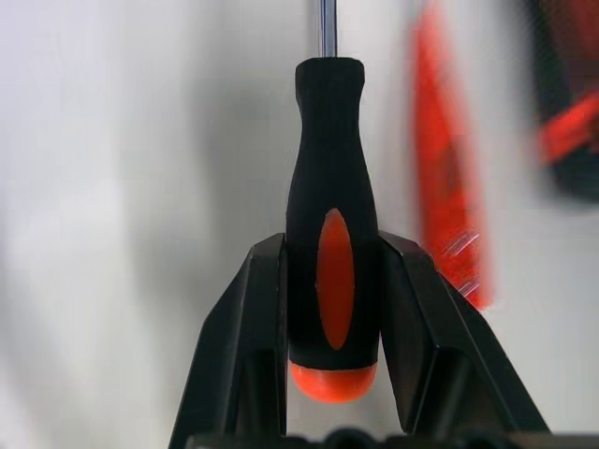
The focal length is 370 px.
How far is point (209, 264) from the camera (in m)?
0.102
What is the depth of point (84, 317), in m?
0.102
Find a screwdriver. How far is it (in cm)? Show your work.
Position in the image: (331, 215)
Edge pixels: (287, 202), (373, 200)
Size in the image = √((373 − 287)² + (202 − 200)²) = 86 px
True size ≈ 2.1 cm
Distance = focal length × true size ÷ size in the image = 370 × 2.1 ÷ 86 = 9.0 cm
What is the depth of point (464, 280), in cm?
10.3
